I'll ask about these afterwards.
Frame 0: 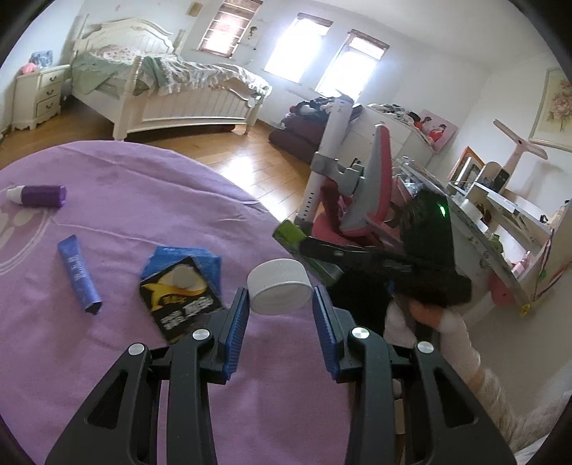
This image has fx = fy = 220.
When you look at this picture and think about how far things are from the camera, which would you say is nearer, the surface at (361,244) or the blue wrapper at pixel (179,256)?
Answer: The blue wrapper at pixel (179,256)
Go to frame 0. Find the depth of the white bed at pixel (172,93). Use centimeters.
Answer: About 122.6 cm
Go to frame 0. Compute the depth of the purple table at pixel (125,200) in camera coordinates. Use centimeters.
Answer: About 21.7 cm
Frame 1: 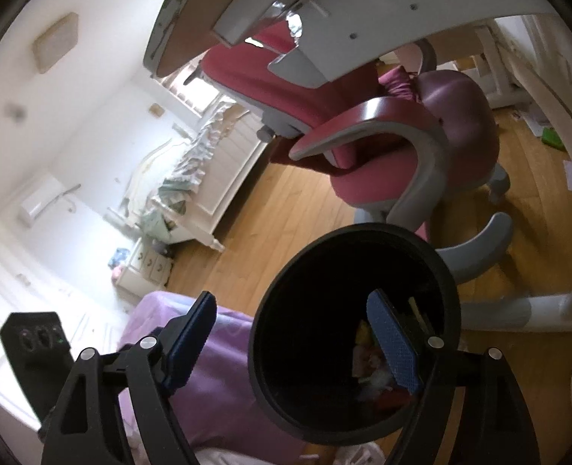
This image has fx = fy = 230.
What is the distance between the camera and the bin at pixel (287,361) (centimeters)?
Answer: About 34.6 cm
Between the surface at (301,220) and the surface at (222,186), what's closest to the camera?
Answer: The surface at (301,220)
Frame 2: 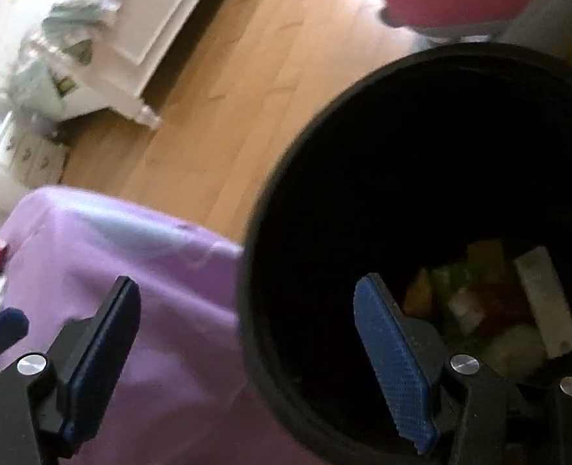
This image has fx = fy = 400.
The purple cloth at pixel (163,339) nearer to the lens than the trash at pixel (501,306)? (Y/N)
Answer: Y
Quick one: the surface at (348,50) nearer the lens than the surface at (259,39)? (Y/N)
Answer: Y
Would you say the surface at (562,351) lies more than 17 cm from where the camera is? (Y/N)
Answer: Y
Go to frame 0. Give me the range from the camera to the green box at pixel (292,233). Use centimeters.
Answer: About 17.8 cm
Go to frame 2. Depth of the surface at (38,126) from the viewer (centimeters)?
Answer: About 264.0 cm
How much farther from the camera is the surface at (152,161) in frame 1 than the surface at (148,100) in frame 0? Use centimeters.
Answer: 217.8 cm
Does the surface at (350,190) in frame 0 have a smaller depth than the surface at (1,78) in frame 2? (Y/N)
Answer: Y
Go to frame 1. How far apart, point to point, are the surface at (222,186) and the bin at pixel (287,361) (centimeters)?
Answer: About 176.4 cm
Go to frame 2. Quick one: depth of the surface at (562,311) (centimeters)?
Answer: About 33.4 cm
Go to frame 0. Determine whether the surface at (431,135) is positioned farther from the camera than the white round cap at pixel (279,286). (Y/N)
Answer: Y
